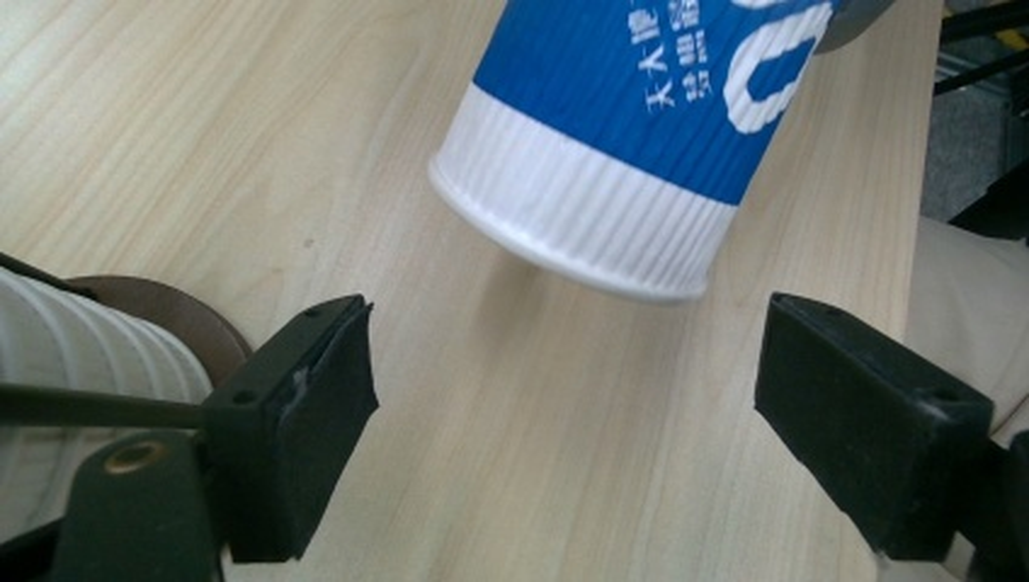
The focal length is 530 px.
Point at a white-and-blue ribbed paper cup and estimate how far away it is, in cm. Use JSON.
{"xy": [629, 90], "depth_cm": 9.3}
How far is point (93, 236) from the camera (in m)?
0.189
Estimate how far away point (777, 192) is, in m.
0.227
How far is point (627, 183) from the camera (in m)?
0.097
